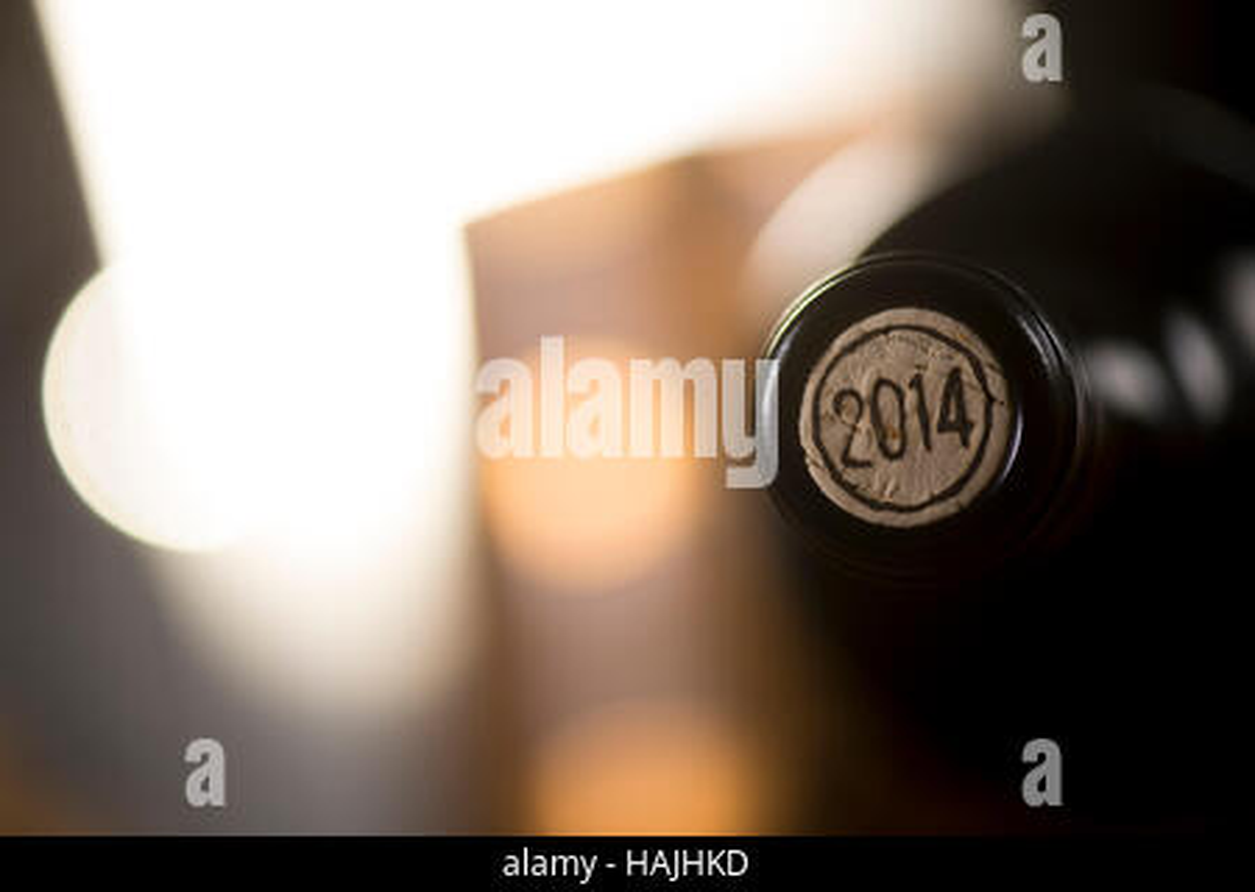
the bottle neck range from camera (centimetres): 16.5
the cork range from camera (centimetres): 16.5
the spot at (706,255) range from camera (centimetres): 17.7
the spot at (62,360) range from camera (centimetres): 18.2
